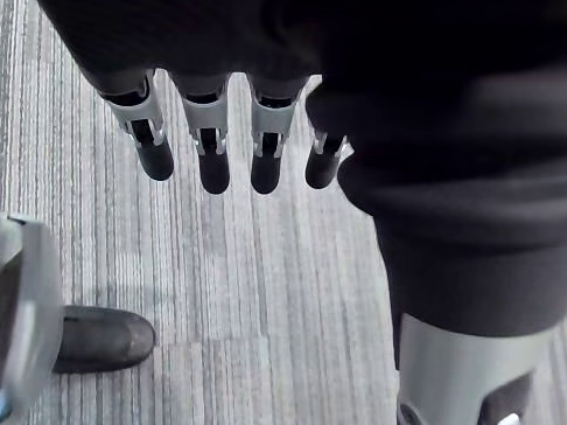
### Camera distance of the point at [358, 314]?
Its depth is about 0.529 meters.

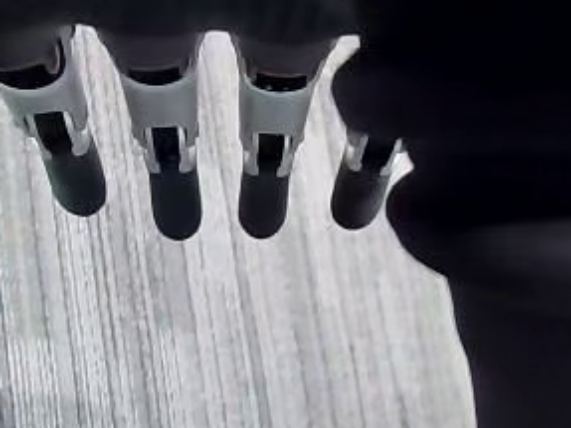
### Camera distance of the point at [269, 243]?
Its depth is about 0.506 meters.

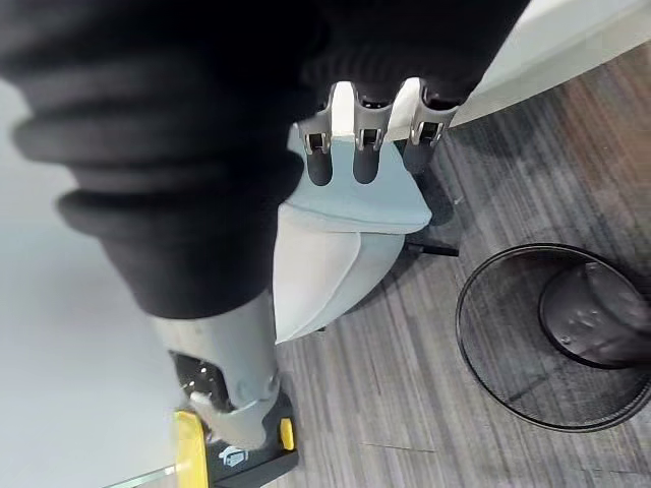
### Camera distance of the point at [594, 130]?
Its depth is about 0.525 meters.

